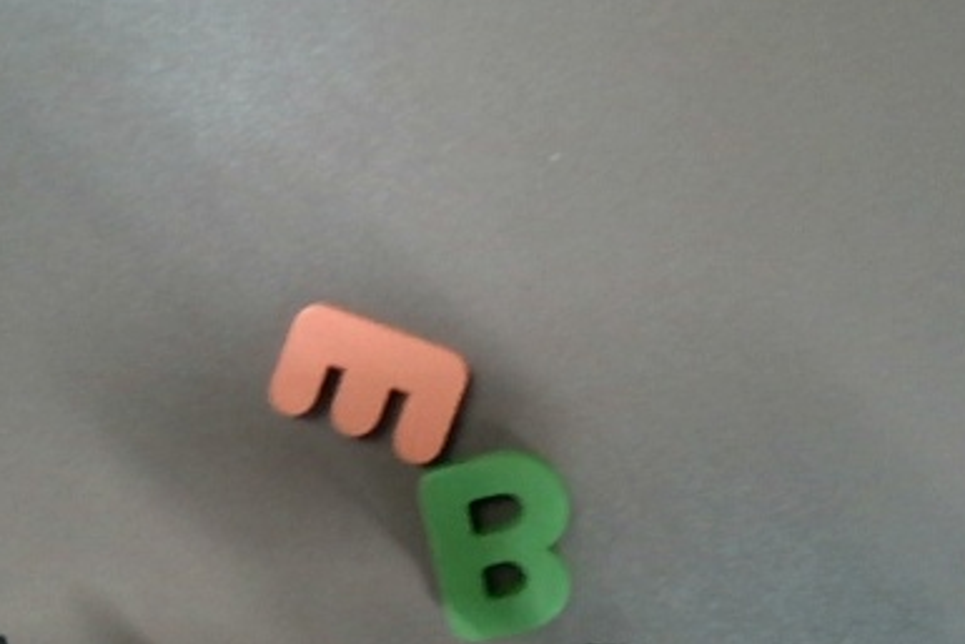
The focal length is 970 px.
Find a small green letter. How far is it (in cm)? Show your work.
Position in the image: (487, 607)
Edge pixels: (484, 457), (523, 630)
Size in the image = sqrt((523 - 484)**2 + (630 - 457)**2) = 177 px
True size ~ 3.2 cm
Distance = focal length * true size / size in the image = 970 * 3.2 / 177 = 17.5 cm
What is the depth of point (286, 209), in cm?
17.5
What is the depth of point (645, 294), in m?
0.174
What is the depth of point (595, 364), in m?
0.175
